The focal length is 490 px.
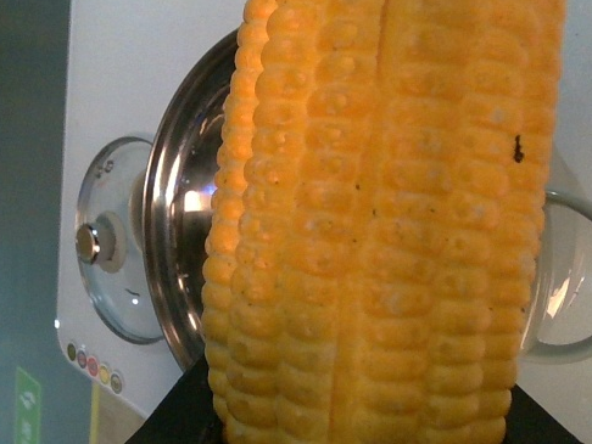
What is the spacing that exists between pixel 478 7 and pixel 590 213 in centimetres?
16.9

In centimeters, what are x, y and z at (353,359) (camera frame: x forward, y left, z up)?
(6.2, -0.7, -1.7)

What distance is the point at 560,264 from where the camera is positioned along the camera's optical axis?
0.292 meters

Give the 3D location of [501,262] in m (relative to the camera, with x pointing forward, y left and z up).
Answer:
(0.063, -0.027, -0.005)

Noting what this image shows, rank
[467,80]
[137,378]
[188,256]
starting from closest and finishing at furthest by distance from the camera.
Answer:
[467,80]
[188,256]
[137,378]

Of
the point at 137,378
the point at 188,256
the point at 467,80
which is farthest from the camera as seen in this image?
the point at 137,378

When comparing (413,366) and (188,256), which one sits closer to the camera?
(413,366)

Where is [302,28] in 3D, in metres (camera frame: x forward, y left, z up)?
(0.064, -0.001, 0.026)

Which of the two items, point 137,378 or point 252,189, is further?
point 137,378

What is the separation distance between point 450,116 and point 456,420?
39 mm

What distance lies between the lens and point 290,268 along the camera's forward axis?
0.064 m

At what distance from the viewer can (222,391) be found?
6.9 cm

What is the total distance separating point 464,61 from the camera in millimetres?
60

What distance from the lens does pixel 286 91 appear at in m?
0.064

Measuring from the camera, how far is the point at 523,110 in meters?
0.062

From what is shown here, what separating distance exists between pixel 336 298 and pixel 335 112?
0.024 m

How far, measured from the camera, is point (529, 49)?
0.204 ft

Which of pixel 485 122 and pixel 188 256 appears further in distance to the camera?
pixel 188 256

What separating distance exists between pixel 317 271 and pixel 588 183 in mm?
279

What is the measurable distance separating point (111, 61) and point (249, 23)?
0.560 meters

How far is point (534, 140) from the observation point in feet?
0.208

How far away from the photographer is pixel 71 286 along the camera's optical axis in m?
0.665
